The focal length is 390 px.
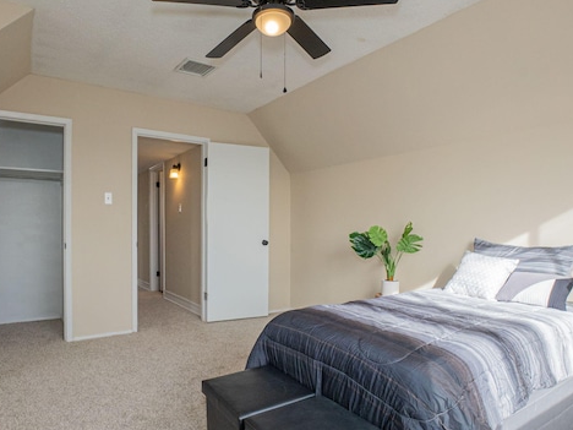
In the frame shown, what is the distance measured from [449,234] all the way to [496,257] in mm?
588

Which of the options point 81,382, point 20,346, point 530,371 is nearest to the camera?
point 530,371

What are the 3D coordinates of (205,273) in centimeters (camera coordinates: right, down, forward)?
(-95, 68, 449)

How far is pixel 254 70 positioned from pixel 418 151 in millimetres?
1691

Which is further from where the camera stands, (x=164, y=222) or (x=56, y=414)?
(x=164, y=222)

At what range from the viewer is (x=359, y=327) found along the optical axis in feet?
6.51

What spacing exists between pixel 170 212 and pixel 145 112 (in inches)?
78.6

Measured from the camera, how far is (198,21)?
2.67 metres

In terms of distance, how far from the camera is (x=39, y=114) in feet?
11.5

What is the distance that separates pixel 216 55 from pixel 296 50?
0.94 m

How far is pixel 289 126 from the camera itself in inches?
179

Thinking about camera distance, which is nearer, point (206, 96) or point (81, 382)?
point (81, 382)

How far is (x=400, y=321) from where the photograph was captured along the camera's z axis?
2.12 meters

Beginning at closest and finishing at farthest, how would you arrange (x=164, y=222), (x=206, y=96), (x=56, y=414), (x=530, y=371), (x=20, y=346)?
1. (x=530, y=371)
2. (x=56, y=414)
3. (x=20, y=346)
4. (x=206, y=96)
5. (x=164, y=222)

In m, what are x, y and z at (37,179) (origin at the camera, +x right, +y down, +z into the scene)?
(-2.99, -0.43, 4.50)

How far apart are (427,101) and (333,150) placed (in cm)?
130

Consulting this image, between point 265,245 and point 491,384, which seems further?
point 265,245

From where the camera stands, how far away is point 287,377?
198 centimetres

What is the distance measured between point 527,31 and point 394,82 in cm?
99

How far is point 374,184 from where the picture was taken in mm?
4209

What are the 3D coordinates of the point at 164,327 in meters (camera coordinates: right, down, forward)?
(-1.34, 1.23, 4.19)

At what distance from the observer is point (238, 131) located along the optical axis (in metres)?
4.80

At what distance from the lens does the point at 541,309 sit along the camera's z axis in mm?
2450
